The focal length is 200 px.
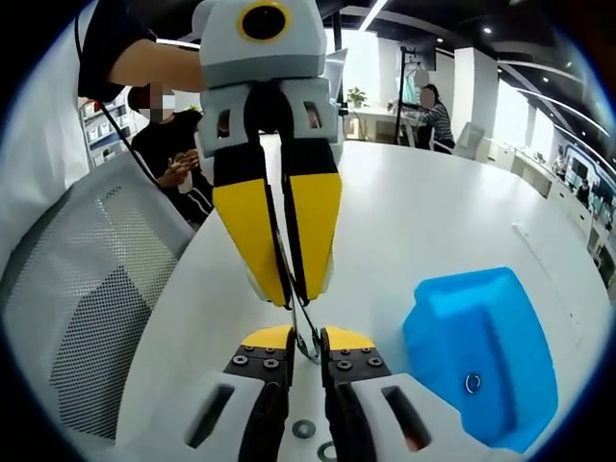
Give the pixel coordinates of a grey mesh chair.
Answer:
(88, 290)

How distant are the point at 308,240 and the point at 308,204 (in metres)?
0.013

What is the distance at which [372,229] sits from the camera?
0.831 ft

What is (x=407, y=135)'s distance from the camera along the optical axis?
1.812 meters

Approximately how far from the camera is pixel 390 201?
1.008 feet

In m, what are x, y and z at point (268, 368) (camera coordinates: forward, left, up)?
(0.065, 0.016, -0.051)

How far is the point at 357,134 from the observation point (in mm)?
3137

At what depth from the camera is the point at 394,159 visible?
485mm

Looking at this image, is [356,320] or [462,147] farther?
[462,147]

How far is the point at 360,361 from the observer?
7.3 cm

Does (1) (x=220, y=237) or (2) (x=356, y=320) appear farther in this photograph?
(1) (x=220, y=237)

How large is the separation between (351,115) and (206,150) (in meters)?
2.149

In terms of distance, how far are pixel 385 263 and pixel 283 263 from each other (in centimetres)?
16.7

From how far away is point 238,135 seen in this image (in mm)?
83

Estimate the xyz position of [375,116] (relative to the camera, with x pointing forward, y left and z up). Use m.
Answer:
(1.725, -0.666, 1.198)

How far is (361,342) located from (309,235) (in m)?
0.062

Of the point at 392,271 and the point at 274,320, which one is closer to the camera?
the point at 274,320

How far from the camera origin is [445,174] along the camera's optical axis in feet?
1.384
